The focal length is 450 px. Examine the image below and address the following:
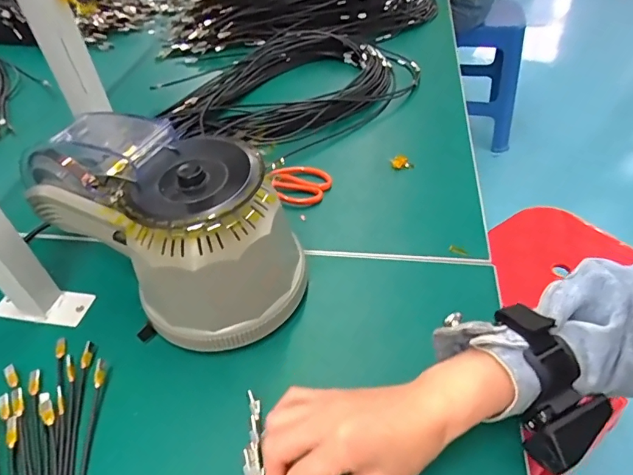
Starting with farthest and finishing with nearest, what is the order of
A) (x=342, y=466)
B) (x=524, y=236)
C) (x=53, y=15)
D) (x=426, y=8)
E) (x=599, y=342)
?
(x=426, y=8), (x=524, y=236), (x=53, y=15), (x=599, y=342), (x=342, y=466)

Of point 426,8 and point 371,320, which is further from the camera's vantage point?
point 426,8

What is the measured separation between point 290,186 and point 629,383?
39.8cm

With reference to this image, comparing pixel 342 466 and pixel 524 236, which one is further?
pixel 524 236

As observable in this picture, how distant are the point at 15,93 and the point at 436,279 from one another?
0.849 m

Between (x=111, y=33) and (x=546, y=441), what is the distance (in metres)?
1.130

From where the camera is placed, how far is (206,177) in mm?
382

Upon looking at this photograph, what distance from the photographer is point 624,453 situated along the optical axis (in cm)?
103.2

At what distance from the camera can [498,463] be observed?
1.062ft

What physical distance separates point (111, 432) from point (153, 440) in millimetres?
35

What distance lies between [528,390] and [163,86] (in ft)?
2.407

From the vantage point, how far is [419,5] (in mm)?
997

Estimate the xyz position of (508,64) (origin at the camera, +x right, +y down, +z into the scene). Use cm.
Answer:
(69.9, -62.8, 164.5)

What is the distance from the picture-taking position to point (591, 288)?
335 millimetres

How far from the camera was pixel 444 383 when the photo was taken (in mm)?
321

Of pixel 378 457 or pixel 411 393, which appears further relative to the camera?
pixel 411 393

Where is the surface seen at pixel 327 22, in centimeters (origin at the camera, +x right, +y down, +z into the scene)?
(2.3, -44.0, 92.6)

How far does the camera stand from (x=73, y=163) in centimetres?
46.1

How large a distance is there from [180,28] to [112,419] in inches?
33.25

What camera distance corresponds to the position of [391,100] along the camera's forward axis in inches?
28.24

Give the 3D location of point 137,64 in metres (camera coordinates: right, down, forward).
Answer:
(-0.362, -0.349, 0.912)

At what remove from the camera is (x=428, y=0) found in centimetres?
102.0

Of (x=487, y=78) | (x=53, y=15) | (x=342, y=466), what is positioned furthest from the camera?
(x=487, y=78)
